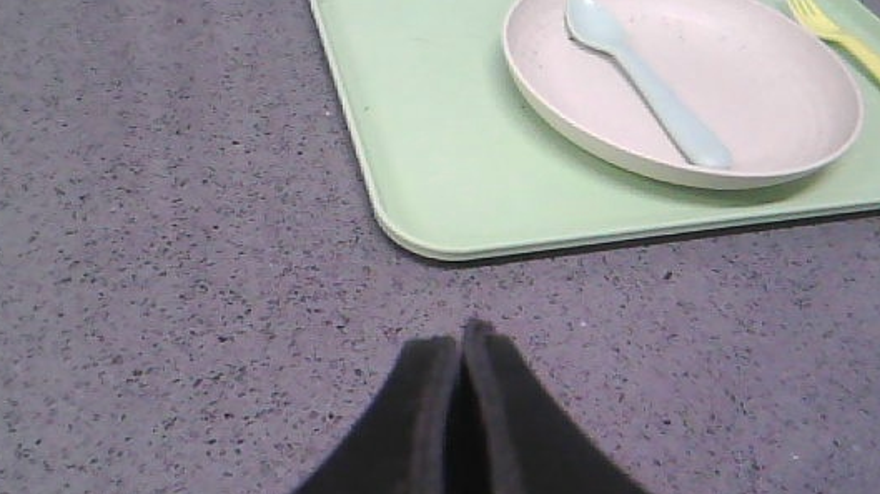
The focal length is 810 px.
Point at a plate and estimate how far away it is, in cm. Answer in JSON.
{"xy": [767, 87], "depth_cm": 48.3}
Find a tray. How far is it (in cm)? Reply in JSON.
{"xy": [468, 178], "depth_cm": 39.8}
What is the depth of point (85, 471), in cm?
26.8
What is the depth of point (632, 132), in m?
0.43
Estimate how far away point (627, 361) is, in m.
0.33
